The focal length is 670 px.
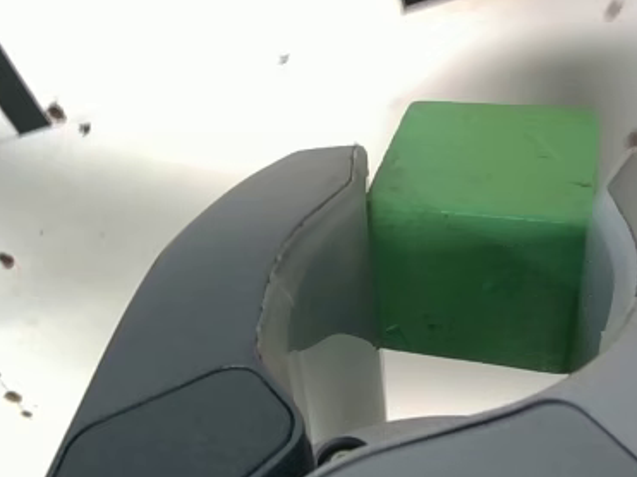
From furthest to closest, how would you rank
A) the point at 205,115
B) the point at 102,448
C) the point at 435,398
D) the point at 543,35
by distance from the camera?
the point at 435,398, the point at 205,115, the point at 543,35, the point at 102,448

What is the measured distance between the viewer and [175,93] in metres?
0.287

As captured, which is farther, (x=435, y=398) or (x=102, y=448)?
(x=435, y=398)

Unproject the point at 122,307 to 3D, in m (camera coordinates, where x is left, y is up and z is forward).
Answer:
(0.105, -0.037, 0.371)

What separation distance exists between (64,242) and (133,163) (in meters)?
0.069

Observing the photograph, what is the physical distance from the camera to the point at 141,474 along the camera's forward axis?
0.068m

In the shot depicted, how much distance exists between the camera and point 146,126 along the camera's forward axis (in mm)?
300

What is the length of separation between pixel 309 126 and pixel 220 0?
6.1 centimetres

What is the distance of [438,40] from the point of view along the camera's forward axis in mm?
250

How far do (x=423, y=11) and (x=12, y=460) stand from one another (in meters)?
0.420

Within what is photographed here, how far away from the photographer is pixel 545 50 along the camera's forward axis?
24.3 cm

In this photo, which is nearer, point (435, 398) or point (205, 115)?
point (205, 115)

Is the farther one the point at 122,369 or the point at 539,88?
the point at 539,88

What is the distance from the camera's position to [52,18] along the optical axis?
278mm

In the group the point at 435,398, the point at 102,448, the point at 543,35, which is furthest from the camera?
the point at 435,398

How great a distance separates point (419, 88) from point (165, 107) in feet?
0.360

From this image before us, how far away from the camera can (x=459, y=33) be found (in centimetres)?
24.6

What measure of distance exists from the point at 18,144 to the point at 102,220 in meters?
0.051

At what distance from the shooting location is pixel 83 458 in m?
0.071

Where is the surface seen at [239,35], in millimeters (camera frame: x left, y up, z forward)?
(31, 81, 266)

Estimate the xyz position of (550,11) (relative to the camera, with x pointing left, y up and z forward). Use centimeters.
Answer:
(-8.4, 8.3, 23.4)

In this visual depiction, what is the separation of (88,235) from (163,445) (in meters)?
0.293

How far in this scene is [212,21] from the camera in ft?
0.868
